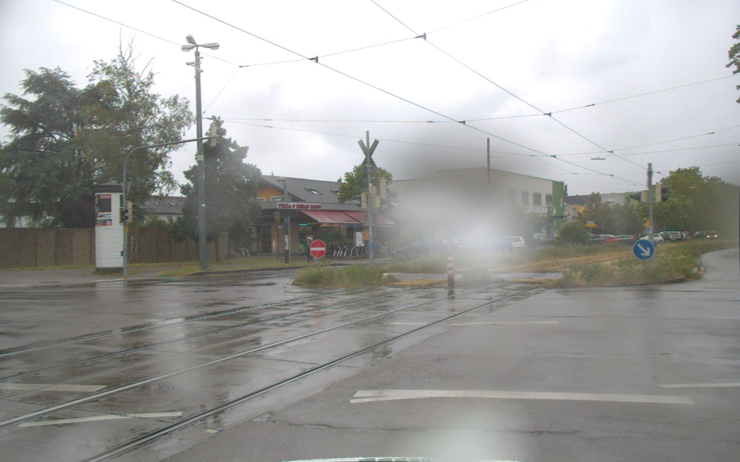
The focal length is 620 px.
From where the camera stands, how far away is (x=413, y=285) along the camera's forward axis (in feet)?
61.2

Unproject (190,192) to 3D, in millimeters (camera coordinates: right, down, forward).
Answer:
(-11799, -2125, 39641)

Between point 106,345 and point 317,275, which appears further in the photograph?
point 317,275

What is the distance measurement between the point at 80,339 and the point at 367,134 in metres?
15.0

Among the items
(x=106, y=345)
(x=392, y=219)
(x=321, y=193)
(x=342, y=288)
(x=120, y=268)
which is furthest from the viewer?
(x=392, y=219)

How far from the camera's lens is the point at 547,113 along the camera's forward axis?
2269 centimetres

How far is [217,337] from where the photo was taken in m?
9.90

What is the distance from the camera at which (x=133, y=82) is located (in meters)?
36.7

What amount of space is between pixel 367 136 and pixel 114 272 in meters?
15.2

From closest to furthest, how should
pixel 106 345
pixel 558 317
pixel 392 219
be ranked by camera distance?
pixel 106 345 < pixel 558 317 < pixel 392 219

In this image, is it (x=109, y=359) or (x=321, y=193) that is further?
(x=321, y=193)

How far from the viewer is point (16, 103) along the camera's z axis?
5944cm

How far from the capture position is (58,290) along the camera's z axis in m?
39.2

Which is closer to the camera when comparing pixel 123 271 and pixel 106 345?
pixel 106 345

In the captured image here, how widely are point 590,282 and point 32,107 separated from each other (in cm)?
5907

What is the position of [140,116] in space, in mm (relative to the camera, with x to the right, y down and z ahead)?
(-15049, -6769, 39793)

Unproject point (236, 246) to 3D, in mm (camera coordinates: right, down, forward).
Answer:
(-9400, 1270, 41848)

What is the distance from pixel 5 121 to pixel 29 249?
27.9 m

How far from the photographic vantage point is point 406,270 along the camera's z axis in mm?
25147

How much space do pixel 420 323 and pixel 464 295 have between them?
27.9 ft

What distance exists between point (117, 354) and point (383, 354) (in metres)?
3.70

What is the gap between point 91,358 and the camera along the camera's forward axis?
27.2ft

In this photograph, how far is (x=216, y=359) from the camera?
316 inches
